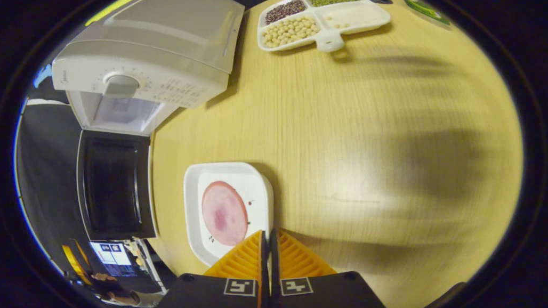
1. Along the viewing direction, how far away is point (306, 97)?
135 millimeters
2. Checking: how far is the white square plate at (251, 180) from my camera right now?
159 millimeters
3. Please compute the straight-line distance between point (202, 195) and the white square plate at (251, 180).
92 millimeters
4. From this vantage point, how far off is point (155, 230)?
390 millimeters
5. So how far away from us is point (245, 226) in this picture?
154 millimeters
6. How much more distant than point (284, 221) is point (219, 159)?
62 millimeters
